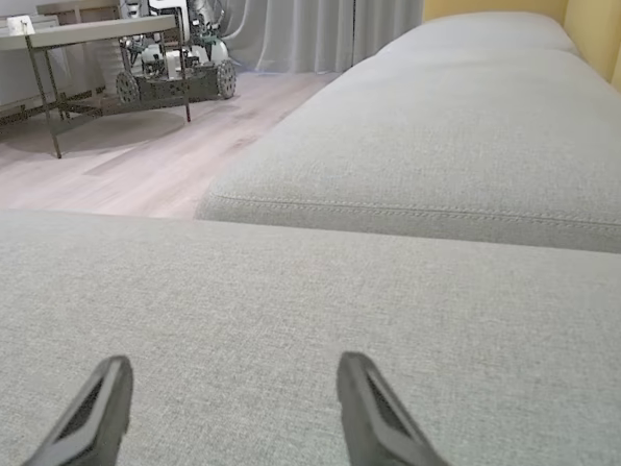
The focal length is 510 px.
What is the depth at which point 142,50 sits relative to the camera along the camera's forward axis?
9.143 feet

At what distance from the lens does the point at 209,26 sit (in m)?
2.914

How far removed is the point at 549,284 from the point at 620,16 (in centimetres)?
134.5

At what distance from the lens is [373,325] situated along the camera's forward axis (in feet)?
0.866

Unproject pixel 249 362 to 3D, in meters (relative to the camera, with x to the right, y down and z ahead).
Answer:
(-0.028, 0.060, 0.236)

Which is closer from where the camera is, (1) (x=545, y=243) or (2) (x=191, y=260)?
(2) (x=191, y=260)

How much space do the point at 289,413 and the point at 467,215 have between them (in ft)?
1.205

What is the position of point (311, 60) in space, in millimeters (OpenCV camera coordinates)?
(-6, -1106, 3535)

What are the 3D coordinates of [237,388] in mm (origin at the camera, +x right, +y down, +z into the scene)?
(-31, 68, 220)

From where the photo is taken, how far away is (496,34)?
155.2cm

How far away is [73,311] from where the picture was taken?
0.282 m

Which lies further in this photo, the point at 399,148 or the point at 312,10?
the point at 312,10

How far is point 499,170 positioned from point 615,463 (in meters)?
0.412

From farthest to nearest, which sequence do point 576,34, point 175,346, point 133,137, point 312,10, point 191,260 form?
point 312,10 → point 133,137 → point 576,34 → point 191,260 → point 175,346

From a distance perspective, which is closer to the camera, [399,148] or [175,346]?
[175,346]

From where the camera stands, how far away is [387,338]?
25.3 centimetres

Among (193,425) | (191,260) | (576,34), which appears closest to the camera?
(193,425)

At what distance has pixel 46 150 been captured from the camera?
2.151 metres

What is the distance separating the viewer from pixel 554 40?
1558 mm

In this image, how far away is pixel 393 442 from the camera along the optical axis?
0.083m

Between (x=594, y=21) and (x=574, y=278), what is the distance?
1.553 meters

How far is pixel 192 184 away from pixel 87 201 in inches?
13.02

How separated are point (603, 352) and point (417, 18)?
333.9 cm
